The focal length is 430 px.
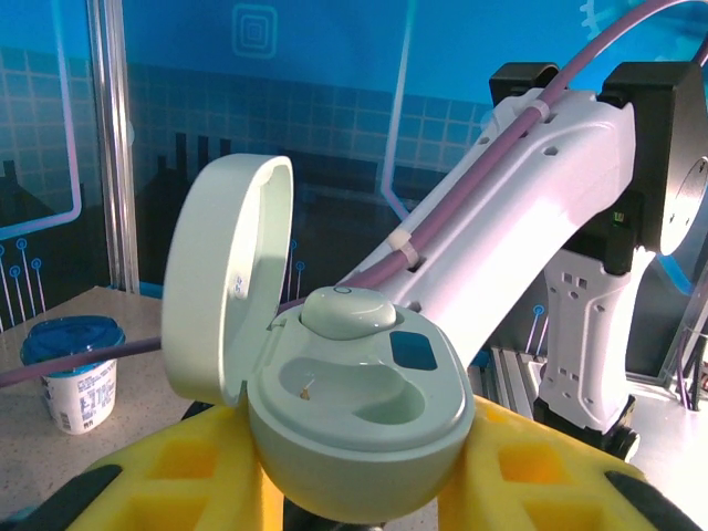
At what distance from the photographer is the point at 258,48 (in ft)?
2.261

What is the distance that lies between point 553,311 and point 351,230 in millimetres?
466

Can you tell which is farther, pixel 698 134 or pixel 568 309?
pixel 568 309

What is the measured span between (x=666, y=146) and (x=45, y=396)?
22.77 inches

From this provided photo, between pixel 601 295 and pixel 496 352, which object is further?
pixel 496 352

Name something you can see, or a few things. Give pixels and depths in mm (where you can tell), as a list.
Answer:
- raised lid [227, 288]
- charging case [354, 431]: 69 mm
- earbud [349, 313]: 96 mm

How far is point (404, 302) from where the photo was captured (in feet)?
0.534

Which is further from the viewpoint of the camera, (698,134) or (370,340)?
(698,134)

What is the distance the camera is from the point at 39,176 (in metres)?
0.662

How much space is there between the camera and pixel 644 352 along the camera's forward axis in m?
0.721

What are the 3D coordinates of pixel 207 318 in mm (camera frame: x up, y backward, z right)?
(-10, -80, -27)

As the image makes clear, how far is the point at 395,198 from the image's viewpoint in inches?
28.43

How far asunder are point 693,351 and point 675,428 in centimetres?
13.9

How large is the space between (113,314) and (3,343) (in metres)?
0.151

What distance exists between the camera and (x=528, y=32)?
0.609 meters

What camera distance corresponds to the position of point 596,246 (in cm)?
27.2

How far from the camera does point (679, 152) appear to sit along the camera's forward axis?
20.2cm

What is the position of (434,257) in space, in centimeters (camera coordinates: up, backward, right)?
(0.3, -17.1, 3.2)
